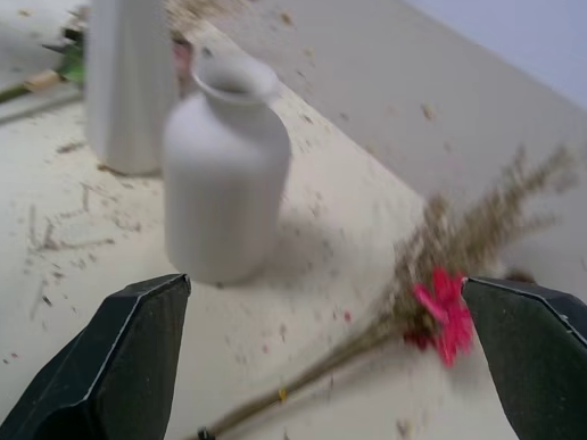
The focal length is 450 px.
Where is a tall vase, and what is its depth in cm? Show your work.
Location: (130, 69)
Endpoints: (85, 73), (175, 73)
Span in pixels = 175 - 85 = 90 px
Actual span ~ 6.3 cm
Depth = focal length * actual span / span in pixels = 450 * 6.3 / 90 = 31.5 cm
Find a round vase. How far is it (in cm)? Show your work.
Location: (224, 175)
Endpoints: (162, 164), (290, 164)
Span in pixels = 290 - 162 = 128 px
Actual span ~ 7.5 cm
Depth = focal length * actual span / span in pixels = 450 * 7.5 / 128 = 26.4 cm
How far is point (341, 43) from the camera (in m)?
0.62
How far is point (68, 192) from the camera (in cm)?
34.0
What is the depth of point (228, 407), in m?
0.26
